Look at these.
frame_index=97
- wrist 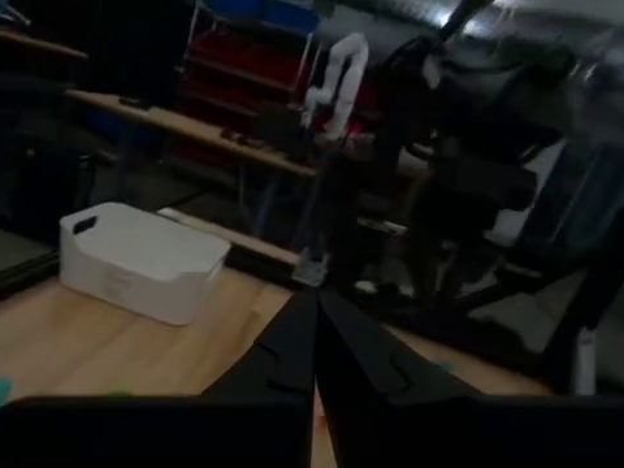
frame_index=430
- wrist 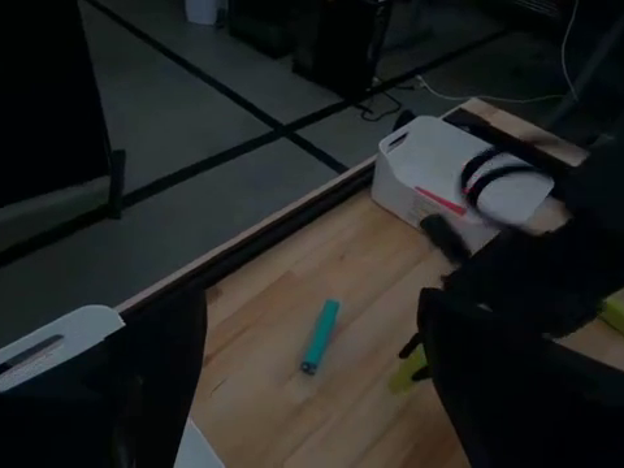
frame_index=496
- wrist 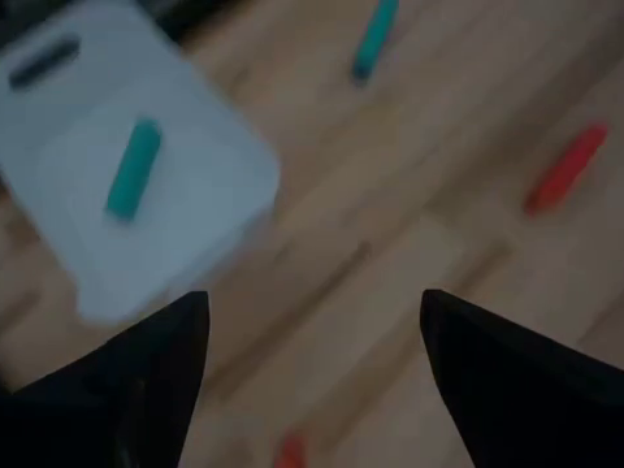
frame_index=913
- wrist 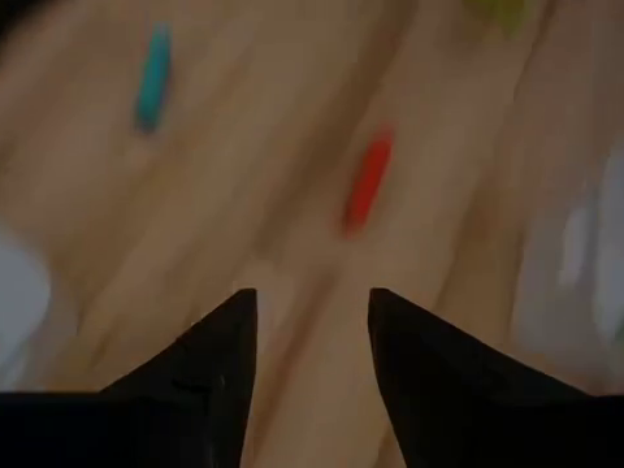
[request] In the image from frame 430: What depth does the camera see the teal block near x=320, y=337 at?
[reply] 0.41 m
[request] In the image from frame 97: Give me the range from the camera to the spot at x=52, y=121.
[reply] 3.23 m
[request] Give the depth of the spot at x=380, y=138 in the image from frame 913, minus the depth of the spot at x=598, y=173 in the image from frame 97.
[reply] -4.28 m
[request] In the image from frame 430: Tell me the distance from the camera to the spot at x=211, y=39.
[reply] 2.86 m
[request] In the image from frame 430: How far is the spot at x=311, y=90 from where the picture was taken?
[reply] 2.56 m
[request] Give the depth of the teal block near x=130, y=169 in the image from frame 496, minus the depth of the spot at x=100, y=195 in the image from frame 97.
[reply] -2.75 m
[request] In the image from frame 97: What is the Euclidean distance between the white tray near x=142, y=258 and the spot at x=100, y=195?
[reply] 2.76 m
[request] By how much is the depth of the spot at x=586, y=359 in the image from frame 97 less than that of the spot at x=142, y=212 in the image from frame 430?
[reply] 1.03 m
